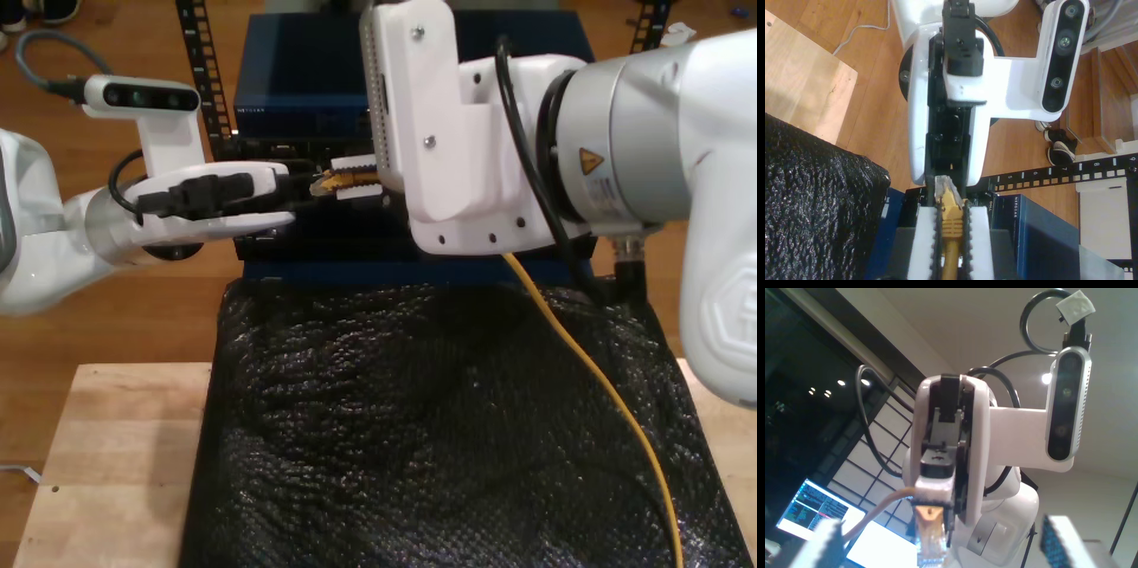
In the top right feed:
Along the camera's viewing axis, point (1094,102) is 10 feet out.
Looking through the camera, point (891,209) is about 2 feet away.
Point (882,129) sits 5 feet from the camera.
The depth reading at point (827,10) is 5 feet.
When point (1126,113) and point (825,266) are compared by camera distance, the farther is point (1126,113).
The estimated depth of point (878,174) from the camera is 2 feet.
